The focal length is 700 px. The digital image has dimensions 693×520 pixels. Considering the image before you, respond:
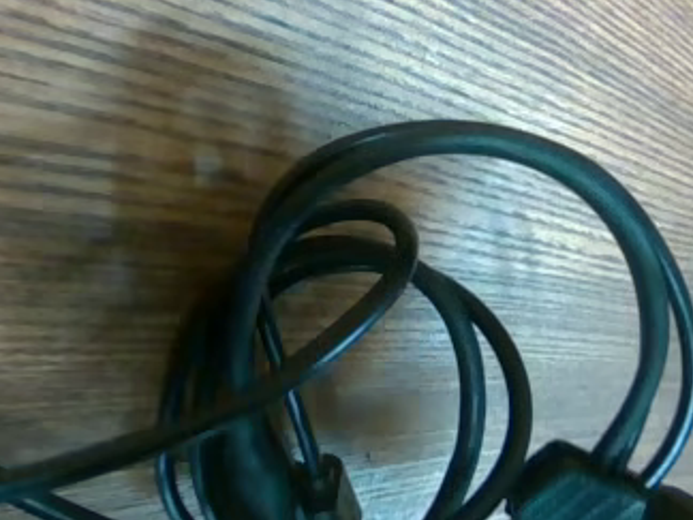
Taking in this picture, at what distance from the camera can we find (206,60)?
11.0cm

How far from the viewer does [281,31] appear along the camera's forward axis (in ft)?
0.383

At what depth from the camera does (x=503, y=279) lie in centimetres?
18.2

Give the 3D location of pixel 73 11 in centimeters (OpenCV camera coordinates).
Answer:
(-3.8, -3.4, 9.5)

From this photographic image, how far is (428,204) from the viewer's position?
0.506ft

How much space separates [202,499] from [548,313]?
0.390 feet

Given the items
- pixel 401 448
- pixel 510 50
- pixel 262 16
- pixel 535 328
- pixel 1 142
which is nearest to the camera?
pixel 1 142

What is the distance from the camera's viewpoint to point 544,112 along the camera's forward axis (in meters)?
0.171

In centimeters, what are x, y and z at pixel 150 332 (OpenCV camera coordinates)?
(-3.4, 1.3, 11.8)

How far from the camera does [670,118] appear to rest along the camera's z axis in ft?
0.697

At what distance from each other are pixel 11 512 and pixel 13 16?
7.8 centimetres

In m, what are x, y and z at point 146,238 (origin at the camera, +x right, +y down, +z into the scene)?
(-0.033, -0.003, 0.112)

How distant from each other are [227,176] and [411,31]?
4.8 centimetres

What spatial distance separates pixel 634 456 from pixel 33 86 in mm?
265

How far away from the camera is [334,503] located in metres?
0.130

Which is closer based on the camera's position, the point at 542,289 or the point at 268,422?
the point at 268,422

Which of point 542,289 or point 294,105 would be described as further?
point 542,289

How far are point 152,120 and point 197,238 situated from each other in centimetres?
2.2

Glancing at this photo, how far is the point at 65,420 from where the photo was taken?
113mm

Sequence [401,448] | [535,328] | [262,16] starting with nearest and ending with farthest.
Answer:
[262,16]
[401,448]
[535,328]

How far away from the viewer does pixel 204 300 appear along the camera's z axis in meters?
0.123

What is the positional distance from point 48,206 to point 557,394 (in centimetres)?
17.1

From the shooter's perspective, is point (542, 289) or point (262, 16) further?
point (542, 289)
